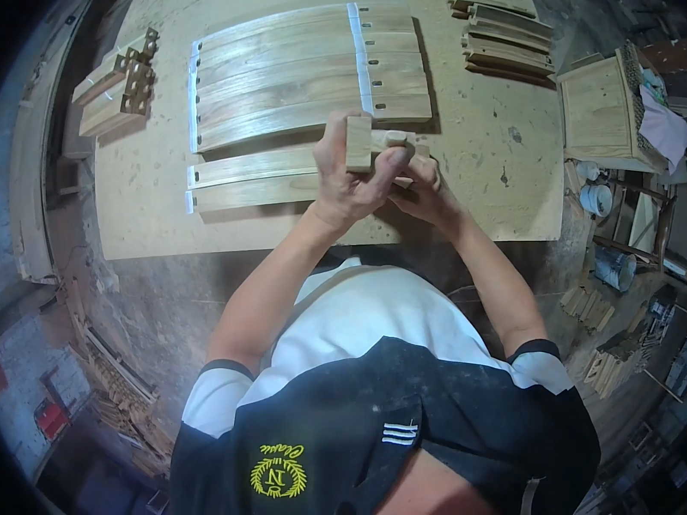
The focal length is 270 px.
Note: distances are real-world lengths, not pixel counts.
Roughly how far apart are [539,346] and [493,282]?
11.9cm

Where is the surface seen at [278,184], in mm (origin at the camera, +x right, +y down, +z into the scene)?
(-113, -124, 434)

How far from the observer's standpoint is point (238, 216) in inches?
19.60

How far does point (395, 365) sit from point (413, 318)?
0.070 m

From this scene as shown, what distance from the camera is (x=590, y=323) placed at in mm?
1224

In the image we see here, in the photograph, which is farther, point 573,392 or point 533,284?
point 533,284

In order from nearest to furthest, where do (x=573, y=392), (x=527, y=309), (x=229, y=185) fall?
(x=573, y=392), (x=527, y=309), (x=229, y=185)

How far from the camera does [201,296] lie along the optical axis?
146.0 cm

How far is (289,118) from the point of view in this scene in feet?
1.348

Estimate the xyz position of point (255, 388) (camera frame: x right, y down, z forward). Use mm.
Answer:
(-89, 127, 227)

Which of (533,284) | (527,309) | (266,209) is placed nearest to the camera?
(527,309)

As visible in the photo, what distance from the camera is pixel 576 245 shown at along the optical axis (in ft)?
4.028

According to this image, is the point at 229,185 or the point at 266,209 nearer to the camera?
the point at 229,185

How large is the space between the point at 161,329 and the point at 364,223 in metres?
1.878

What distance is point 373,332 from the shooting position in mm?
273

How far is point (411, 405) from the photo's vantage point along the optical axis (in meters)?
0.192

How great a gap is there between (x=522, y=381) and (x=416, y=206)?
0.259 meters

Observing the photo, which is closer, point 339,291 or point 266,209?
point 339,291

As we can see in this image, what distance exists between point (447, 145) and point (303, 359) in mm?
441

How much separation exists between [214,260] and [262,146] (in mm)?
1092

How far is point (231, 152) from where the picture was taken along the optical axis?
0.447 metres

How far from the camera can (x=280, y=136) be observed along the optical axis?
1.457 feet

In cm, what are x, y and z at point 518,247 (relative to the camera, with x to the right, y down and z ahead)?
(93.4, -5.7, 119.2)
